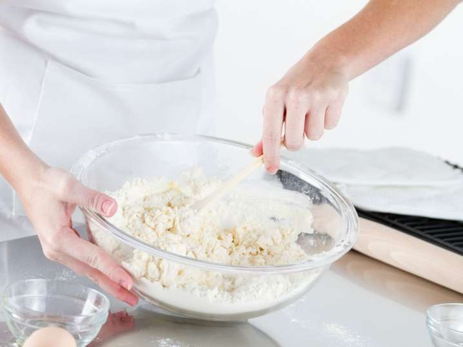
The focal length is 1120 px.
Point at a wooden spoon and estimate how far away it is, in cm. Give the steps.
Location: (227, 185)
Endpoints: (193, 210), (263, 158)
Span in the image = √((263 - 193)² + (210 - 158)²) = 87 px
Physical span ≈ 8.6 cm
Distance = focal length · physical span / span in the image = 1120 · 8.6 / 87 = 110.7 cm
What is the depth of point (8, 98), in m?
1.296
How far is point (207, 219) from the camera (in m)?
1.119
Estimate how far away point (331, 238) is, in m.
1.100
